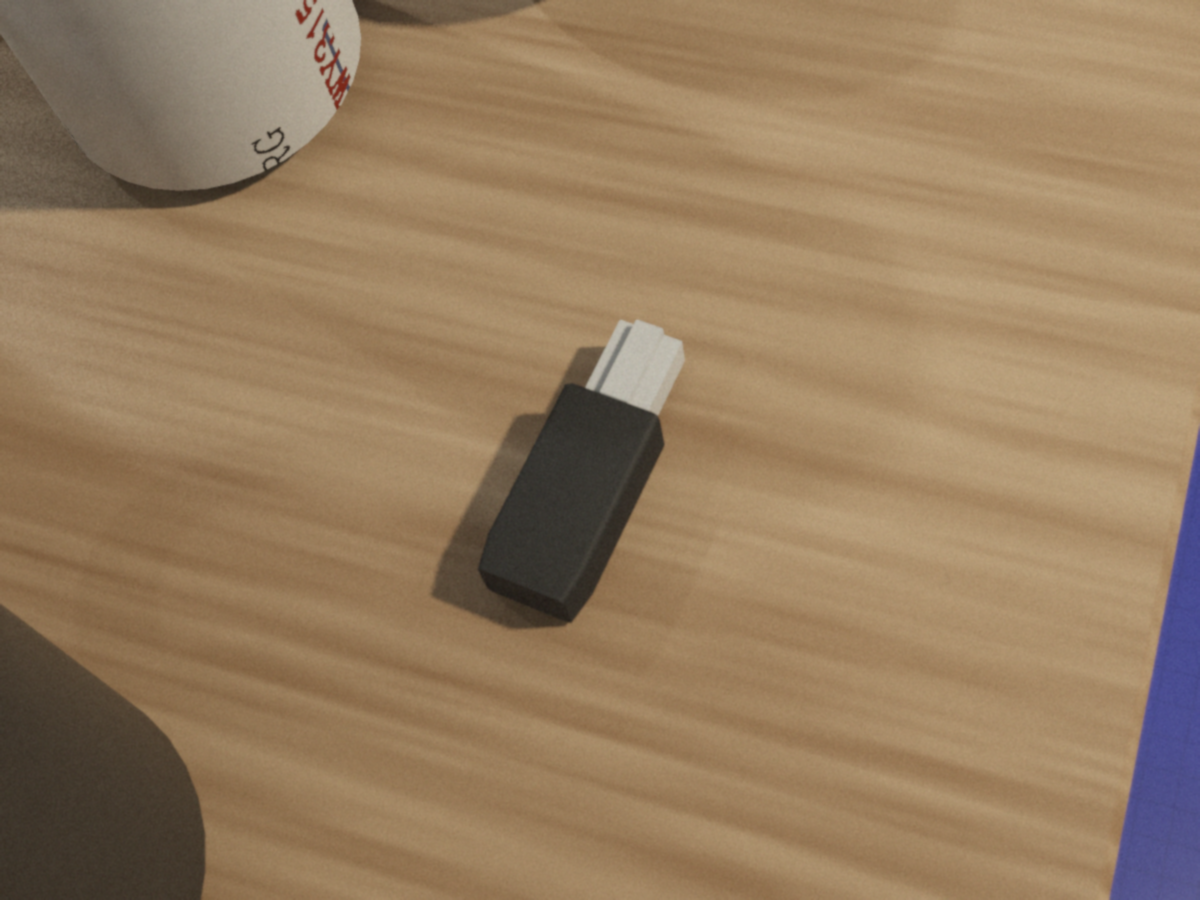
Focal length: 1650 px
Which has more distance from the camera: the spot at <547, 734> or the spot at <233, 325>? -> The spot at <233, 325>.
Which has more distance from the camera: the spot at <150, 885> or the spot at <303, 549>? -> The spot at <303, 549>.
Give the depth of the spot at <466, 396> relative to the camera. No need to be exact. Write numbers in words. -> Eleven inches.
